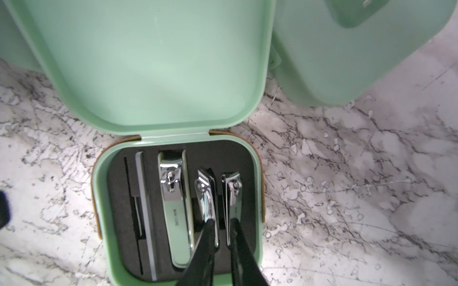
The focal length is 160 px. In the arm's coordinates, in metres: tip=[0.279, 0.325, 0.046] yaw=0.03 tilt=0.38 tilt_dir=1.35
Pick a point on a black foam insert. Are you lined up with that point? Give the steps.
Black foam insert: at (223, 155)
Where the gripper would land: (221, 211)
Gap right in the picture ≈ 0.000 m
Gap up in the picture ≈ 0.039 m
Picture right, in the arm's axes = (cos(yaw), sin(yaw)) = (cos(0.03), sin(0.03)) = (1.000, 0.030)
Picture up, in the arm's axes = (-sin(yaw), cos(yaw)) = (-0.030, 1.000)
Move = gap right × picture right + gap up × picture up = 0.000 × (1.000, 0.030) + 0.039 × (-0.030, 1.000) = (-0.001, 0.039) m
Target = tip + move = (0.279, 0.325) + (-0.001, 0.039) = (0.278, 0.364) m
Length of the move = √((-0.001)² + 0.039²) = 0.039 m
Lined up (within 0.02 m)? 0.039 ≥ 0.02, so no
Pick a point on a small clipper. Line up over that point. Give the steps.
Small clipper: at (231, 180)
Where the gripper would land: (221, 211)
Gap right in the picture ≈ 0.006 m
Gap up in the picture ≈ 0.023 m
Picture right, in the arm's axes = (cos(yaw), sin(yaw)) = (cos(0.03), sin(0.03)) = (1.000, 0.030)
Picture up, in the arm's axes = (-sin(yaw), cos(yaw)) = (-0.030, 1.000)
Move = gap right × picture right + gap up × picture up = 0.006 × (1.000, 0.030) + 0.023 × (-0.030, 1.000) = (0.005, 0.023) m
Target = tip + move = (0.279, 0.325) + (0.005, 0.023) = (0.284, 0.348) m
Length of the move = √(0.005² + 0.023²) = 0.024 m
Lined up before the move (within 0.02 m)? 0.024 ≥ 0.02, so no
